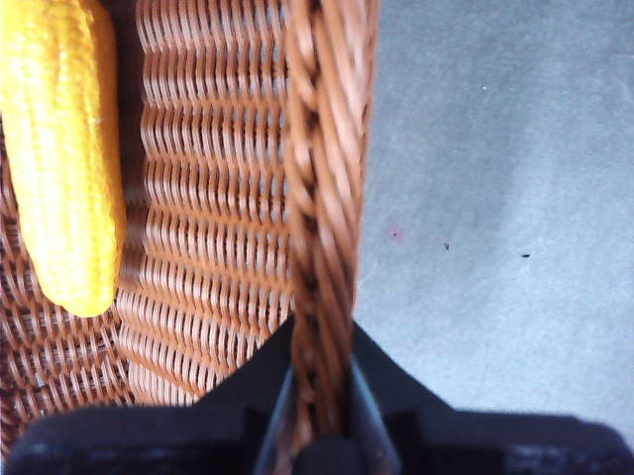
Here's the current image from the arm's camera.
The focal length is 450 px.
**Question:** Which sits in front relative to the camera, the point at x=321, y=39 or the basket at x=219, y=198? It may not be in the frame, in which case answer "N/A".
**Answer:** The point at x=321, y=39

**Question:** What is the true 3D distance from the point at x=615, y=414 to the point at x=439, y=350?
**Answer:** 13.0 centimetres

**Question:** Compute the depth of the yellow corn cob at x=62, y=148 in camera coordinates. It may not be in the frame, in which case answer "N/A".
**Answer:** 18.8 centimetres

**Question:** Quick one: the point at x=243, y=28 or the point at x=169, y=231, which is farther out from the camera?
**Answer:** The point at x=169, y=231

